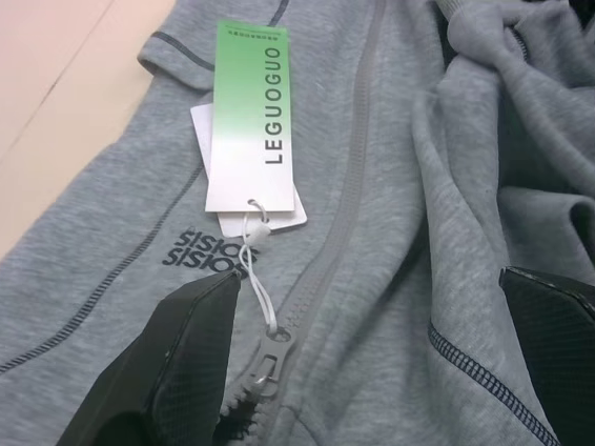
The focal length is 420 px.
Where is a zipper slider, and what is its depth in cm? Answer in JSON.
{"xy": [260, 383], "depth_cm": 12.4}
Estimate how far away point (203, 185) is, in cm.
18.5
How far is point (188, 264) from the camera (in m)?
0.156
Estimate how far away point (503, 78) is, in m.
0.167
